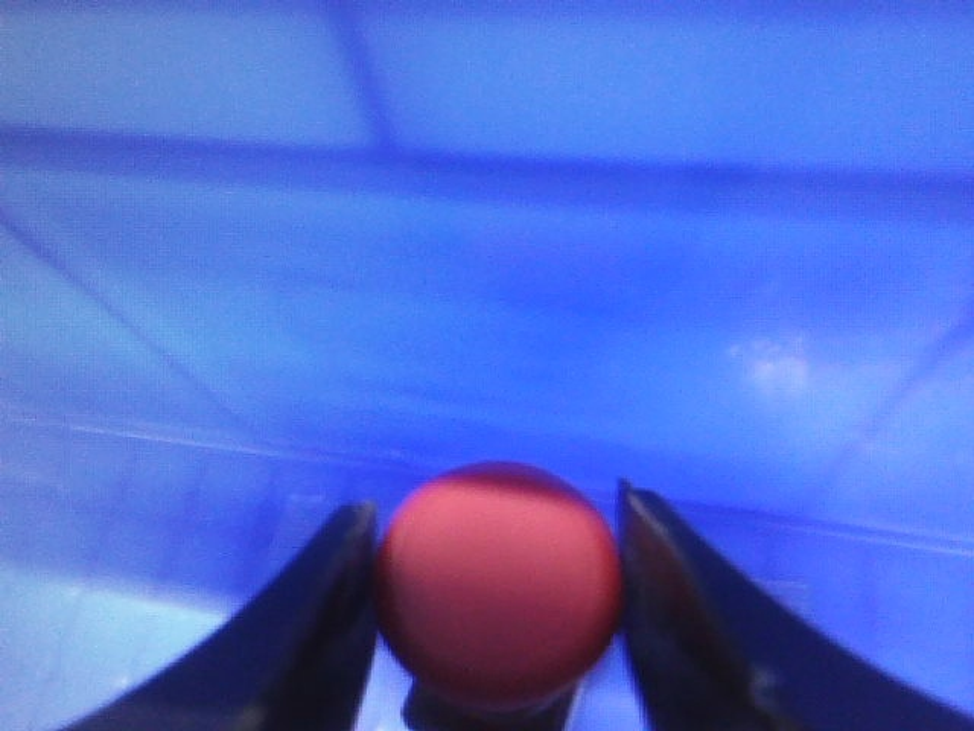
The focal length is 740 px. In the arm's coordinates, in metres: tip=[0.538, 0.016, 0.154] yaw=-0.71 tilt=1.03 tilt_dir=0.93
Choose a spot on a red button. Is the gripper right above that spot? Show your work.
Red button: pixel (498, 579)
Spot straight below the gripper: (497, 552)
Offset right in the picture: about 0.001 m
Offset up in the picture: about -0.009 m
Picture right, in the arm's axes = (cos(yaw), sin(yaw)) = (cos(-0.71), sin(-0.71)) = (0.758, -0.652)
Picture up, in the arm's axes = (-sin(yaw), cos(yaw)) = (0.652, 0.758)
Move = offset right * picture right + offset up * picture up = 0.001 * (0.758, -0.652) + (-0.009) * (0.652, 0.758) = (-0.005, -0.007) m
Target = tip + move = (0.538, 0.016) + (-0.005, -0.007) = (0.533, 0.009) m
Distance to move = sqrt((-0.005)^2 + (-0.007)^2) = 0.009 m
Lined up (within 0.02 m)? 0.009 < 0.02, so yes
